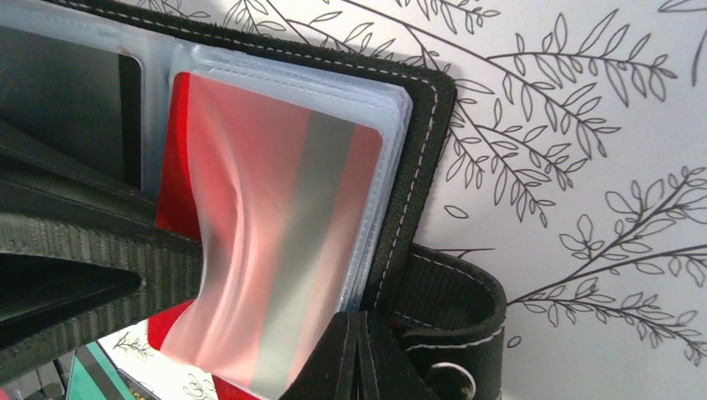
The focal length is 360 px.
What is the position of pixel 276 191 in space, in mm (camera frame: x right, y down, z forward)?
(-20, -3, 91)

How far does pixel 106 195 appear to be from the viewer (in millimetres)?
93

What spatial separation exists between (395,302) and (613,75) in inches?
2.66

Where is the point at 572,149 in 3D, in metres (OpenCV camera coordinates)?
(0.045, -0.011, 0.073)

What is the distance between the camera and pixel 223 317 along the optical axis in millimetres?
103

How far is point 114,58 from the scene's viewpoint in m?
0.10

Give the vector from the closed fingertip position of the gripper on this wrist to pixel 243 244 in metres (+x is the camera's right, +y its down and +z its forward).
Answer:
(-0.032, -0.023, 0.001)

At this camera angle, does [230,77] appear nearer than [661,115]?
No

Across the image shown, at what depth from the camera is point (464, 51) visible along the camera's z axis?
3.09 inches

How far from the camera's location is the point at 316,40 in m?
0.09

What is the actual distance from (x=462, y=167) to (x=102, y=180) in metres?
0.09

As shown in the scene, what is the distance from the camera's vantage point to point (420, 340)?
73mm

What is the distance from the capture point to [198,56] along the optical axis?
0.292ft

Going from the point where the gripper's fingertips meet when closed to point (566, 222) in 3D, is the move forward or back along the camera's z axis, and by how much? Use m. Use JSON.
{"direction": "back", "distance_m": 0.020}

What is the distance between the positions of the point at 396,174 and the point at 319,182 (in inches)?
0.73

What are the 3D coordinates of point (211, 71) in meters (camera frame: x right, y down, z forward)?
(-0.035, -0.033, 0.088)

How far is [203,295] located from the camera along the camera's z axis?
0.336ft

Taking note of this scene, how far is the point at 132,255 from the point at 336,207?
0.05 meters

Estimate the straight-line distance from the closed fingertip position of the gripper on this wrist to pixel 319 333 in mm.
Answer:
12

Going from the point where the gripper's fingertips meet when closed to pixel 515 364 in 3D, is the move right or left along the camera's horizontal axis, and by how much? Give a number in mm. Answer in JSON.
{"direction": "right", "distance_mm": 37}

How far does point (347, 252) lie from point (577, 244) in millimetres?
51

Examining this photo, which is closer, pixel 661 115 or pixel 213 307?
pixel 661 115

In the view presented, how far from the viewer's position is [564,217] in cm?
7.6

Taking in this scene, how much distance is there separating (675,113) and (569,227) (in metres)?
0.03
